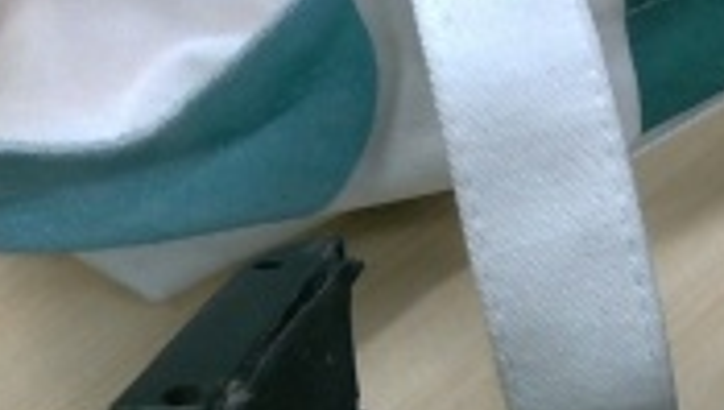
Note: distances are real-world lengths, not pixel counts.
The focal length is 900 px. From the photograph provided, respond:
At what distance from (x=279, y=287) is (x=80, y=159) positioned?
0.068 m

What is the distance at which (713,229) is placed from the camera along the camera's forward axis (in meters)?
0.186

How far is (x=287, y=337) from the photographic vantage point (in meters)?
0.081

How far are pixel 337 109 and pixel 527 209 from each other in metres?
0.062

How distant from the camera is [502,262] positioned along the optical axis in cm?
11.3

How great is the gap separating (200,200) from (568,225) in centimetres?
8.0

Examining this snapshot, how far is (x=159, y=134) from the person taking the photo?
14.8 cm

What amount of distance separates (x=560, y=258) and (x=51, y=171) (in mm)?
83

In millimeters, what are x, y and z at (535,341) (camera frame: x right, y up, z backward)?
(23, -18, -114)

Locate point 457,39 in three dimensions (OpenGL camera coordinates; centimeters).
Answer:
(1.3, 2.1, -11.6)

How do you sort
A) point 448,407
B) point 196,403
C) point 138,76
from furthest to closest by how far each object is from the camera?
point 138,76 > point 448,407 > point 196,403

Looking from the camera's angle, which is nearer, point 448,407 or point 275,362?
point 275,362

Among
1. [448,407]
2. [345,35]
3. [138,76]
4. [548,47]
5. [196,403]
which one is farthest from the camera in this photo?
[138,76]

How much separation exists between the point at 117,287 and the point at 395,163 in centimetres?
7.3

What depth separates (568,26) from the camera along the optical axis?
0.373ft

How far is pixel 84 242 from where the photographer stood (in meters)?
0.175

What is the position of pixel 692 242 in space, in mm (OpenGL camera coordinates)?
(72, -8, -185)

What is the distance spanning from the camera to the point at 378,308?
0.194 metres

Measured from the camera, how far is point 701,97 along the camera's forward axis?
16.9 centimetres

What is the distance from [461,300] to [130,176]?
2.75 inches

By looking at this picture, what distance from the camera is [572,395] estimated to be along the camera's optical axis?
0.381 ft

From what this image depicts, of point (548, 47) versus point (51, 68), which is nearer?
point (548, 47)

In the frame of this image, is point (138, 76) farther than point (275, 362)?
Yes
